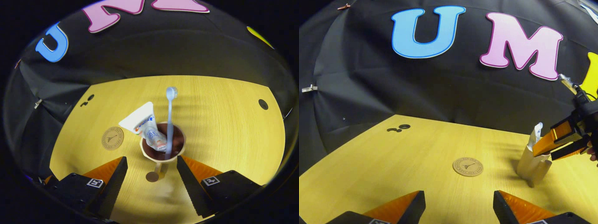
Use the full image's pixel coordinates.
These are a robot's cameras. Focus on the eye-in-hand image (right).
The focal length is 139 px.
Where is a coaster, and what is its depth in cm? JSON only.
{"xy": [467, 166], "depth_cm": 38.9}
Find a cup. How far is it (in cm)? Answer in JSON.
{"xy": [531, 168], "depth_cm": 32.6}
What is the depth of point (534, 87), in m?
0.514
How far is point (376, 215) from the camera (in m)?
0.080
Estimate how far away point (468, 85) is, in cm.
54.9
